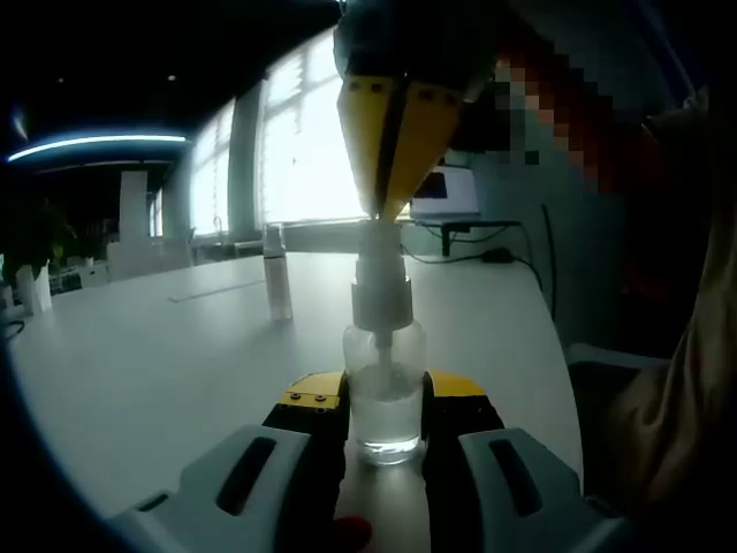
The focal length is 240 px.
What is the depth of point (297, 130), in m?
1.722
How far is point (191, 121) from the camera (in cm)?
252.0
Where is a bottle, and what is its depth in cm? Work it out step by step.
Position in the image: (385, 340)
Opposite edges: (343, 342), (424, 342)
Size in pixels = 424 - 343 = 81 px
Physical size ≈ 3.1 cm
Distance = focal length · physical size / size in pixels = 240 · 3.1 / 81 = 9.2 cm
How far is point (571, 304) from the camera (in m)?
0.837
